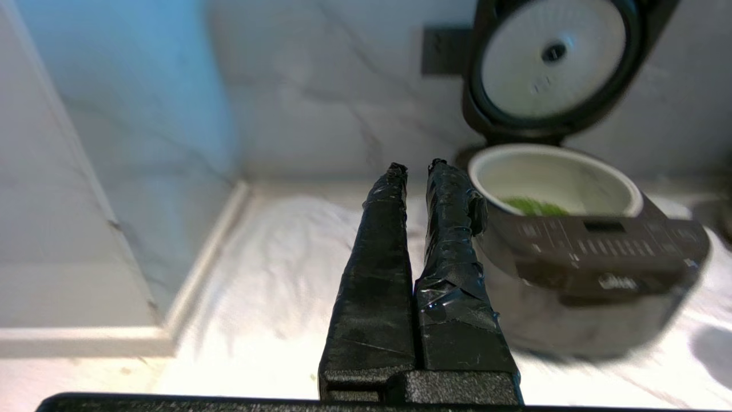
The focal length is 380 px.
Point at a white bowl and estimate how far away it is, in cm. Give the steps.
Pixel: (545, 173)
Endpoints: (555, 204), (556, 147)
Size in pixels = √((556 - 555)² + (204 - 147)²) = 57 px
Physical size ≈ 9.8 cm
Depth = focal length × physical size / size in pixels = 380 × 9.8 / 57 = 65.3 cm
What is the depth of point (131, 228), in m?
0.441
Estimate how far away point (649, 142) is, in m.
0.800
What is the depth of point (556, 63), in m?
0.566
